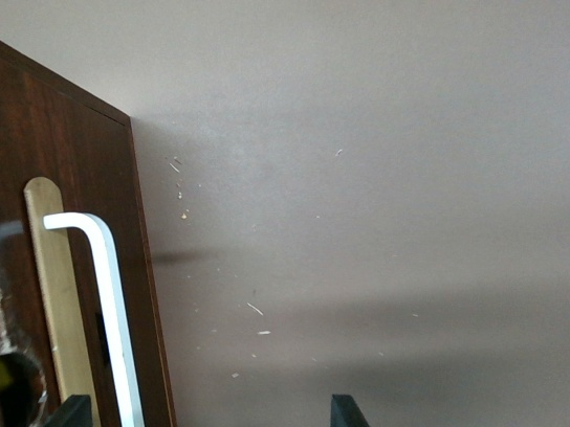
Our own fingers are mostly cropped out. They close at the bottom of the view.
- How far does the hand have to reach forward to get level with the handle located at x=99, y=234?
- approx. 5 centimetres
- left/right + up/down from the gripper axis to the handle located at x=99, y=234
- 6 centimetres to the left and 7 centimetres up
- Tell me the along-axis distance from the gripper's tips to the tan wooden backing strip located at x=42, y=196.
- approx. 5 centimetres
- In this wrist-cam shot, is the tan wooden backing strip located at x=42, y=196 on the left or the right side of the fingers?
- left
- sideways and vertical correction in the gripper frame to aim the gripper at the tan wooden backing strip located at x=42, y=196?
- 9 centimetres to the left and 9 centimetres up
